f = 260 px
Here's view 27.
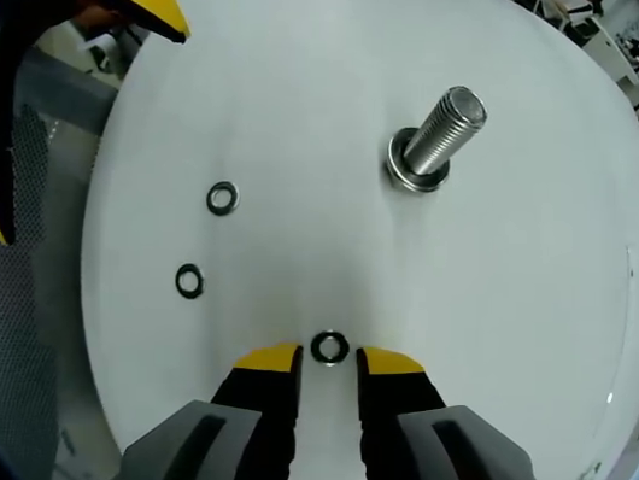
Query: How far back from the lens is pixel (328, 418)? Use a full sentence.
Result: The z-distance from the camera to pixel (328, 418) is 12 cm.
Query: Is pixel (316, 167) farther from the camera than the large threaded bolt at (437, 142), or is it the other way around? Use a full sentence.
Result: Of pixel (316, 167) and the large threaded bolt at (437, 142), the camera is farther from pixel (316, 167).
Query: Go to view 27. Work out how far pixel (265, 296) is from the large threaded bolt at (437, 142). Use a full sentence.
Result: Taking depth into account, pixel (265, 296) and the large threaded bolt at (437, 142) are 11 cm apart.
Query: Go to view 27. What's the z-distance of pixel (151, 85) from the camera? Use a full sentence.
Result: The camera is separated from pixel (151, 85) by 14 cm.
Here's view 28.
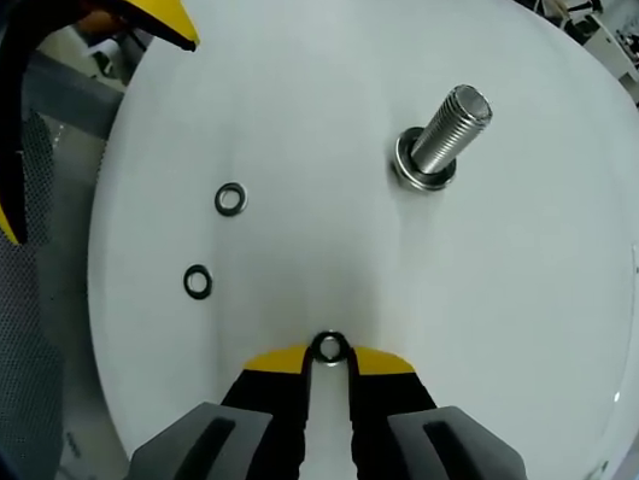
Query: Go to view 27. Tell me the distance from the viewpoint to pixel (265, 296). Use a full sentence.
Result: The z-distance from the camera to pixel (265, 296) is 13 cm.
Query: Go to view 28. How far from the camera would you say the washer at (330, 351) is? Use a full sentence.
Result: In camera coordinates, the washer at (330, 351) has a depth of 12 cm.
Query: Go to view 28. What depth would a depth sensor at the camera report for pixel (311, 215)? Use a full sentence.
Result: The distance from the camera to pixel (311, 215) is 13 cm.
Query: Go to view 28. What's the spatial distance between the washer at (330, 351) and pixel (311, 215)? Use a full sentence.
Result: A straight line from the washer at (330, 351) to pixel (311, 215) would be 7 cm long.
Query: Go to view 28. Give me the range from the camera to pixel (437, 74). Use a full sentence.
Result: Pixel (437, 74) lies at roughly 15 cm from the camera.
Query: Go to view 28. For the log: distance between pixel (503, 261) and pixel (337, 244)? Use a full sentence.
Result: The distance of pixel (503, 261) from pixel (337, 244) is about 10 cm.
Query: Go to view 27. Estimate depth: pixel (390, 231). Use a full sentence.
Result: Along the camera's viewing axis, pixel (390, 231) is 13 cm out.
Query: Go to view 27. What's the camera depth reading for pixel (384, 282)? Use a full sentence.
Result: The distance between the camera and pixel (384, 282) comes out to 13 cm.
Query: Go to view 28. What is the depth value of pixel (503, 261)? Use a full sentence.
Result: The distance from the camera to pixel (503, 261) is 13 cm.
